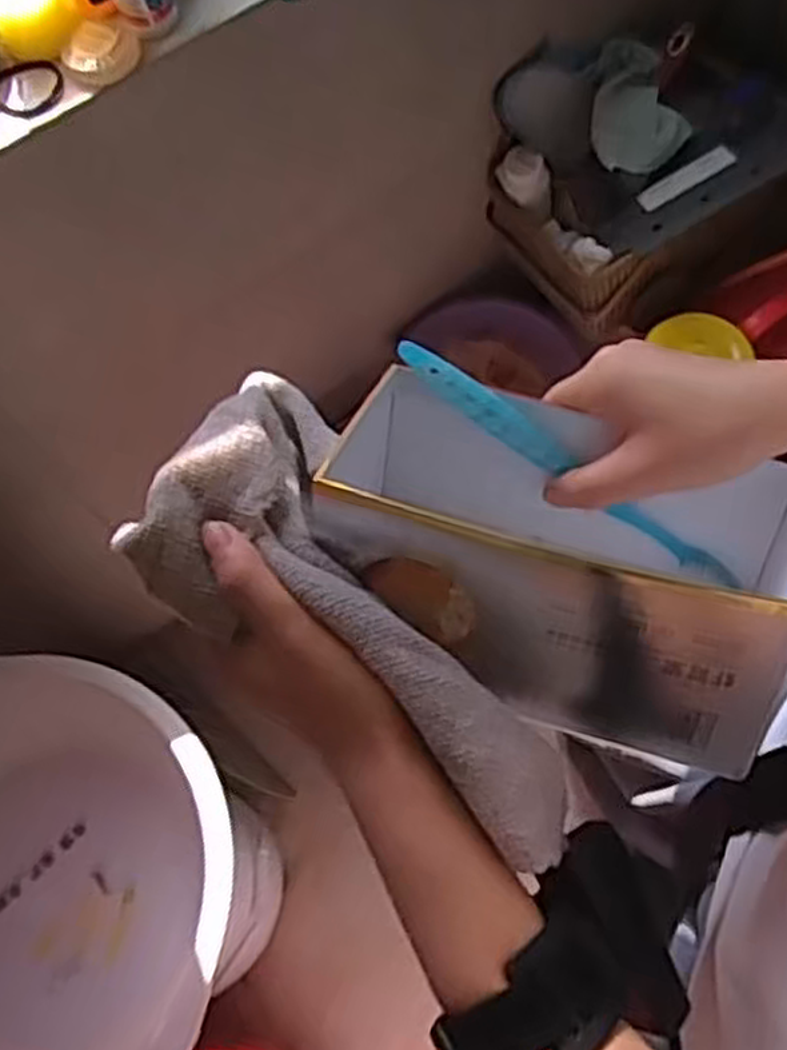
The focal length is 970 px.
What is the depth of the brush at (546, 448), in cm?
42.1
